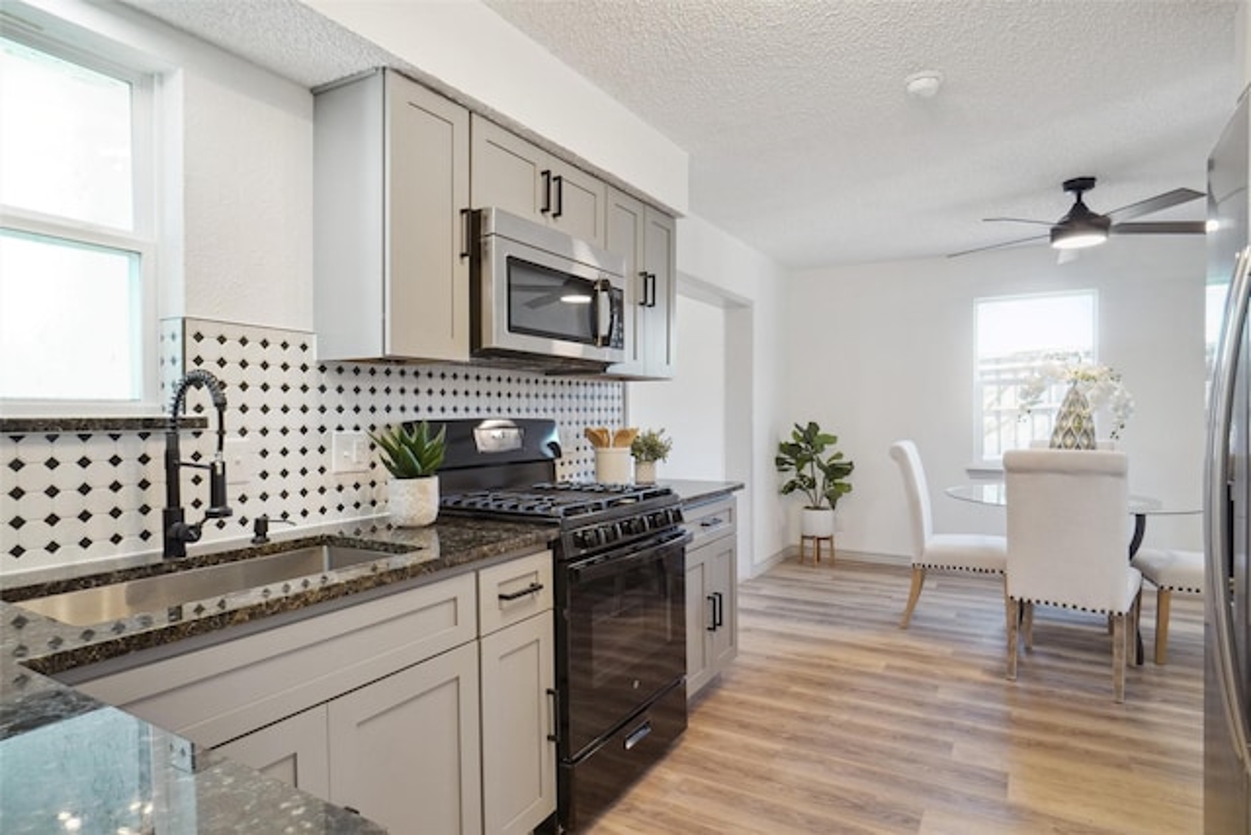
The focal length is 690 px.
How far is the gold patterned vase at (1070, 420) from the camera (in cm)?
352.9
